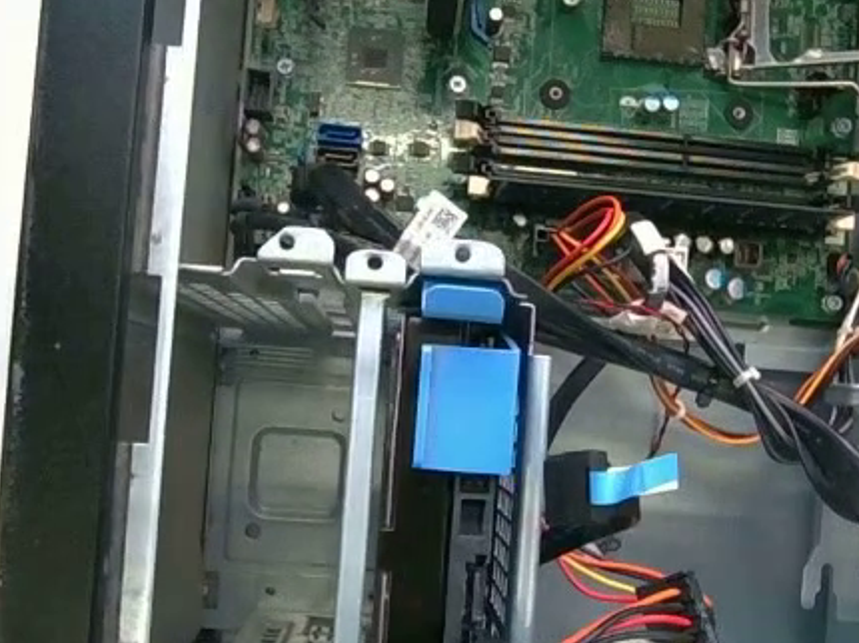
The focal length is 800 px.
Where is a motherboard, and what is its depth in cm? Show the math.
Pixel: (496, 50)
Endpoints: (242, 82), (855, 107)
Apparent span = √((855 − 242)² + (107 − 82)²) = 614 px
Real span ≈ 24.3 cm
Depth = focal length × real span ÷ apparent span = 800 × 24.3 ÷ 614 = 31.7 cm
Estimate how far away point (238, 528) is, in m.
0.311
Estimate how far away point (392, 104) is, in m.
0.306
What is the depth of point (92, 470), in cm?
14.3
